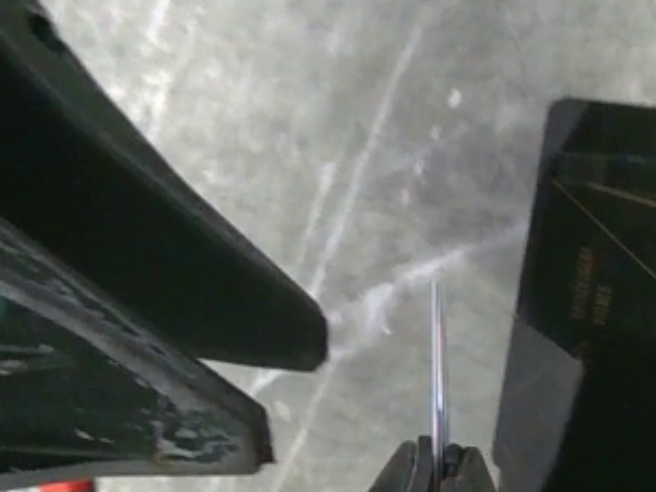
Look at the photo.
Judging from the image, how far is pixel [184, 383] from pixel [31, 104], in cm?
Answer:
Best guess: 6.2 cm.
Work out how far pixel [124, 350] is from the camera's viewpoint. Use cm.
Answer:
Its depth is about 15.6 cm.
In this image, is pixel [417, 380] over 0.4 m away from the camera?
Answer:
no
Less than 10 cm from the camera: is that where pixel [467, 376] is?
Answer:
no
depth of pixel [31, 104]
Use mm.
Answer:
184 mm.
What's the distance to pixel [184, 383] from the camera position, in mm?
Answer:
Close to 158 mm.
